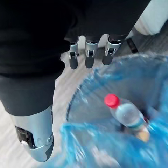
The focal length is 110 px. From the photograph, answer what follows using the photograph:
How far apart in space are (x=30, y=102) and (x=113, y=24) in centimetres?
6.6

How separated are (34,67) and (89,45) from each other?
0.418ft

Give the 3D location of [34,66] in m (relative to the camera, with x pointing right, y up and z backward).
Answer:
(-0.022, 0.008, -0.046)

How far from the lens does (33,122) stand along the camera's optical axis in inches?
2.77

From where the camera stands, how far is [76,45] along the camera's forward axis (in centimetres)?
13.7

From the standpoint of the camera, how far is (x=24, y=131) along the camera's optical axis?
0.07 meters

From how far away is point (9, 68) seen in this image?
43 millimetres

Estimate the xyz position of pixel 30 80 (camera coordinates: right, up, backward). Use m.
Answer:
(-0.025, 0.002, -0.048)

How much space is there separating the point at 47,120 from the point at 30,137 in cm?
1.8

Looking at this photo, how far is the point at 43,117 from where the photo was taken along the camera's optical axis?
0.239 feet

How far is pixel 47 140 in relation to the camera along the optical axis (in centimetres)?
8.6

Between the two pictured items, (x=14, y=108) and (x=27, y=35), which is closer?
(x=27, y=35)

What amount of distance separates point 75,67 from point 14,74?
0.14 meters

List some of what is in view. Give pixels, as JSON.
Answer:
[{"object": "red cap", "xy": [112, 100]}]

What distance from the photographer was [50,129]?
8.4 cm

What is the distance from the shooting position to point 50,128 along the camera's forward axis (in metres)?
0.09

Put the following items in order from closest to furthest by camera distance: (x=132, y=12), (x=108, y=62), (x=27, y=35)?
1. (x=27, y=35)
2. (x=132, y=12)
3. (x=108, y=62)
